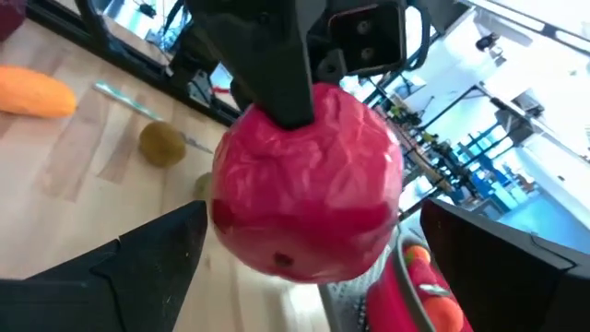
how far to the kiwi located at x=162, y=148 from the fingertips
Tell me briefly.
0.397 m from the fingertips.

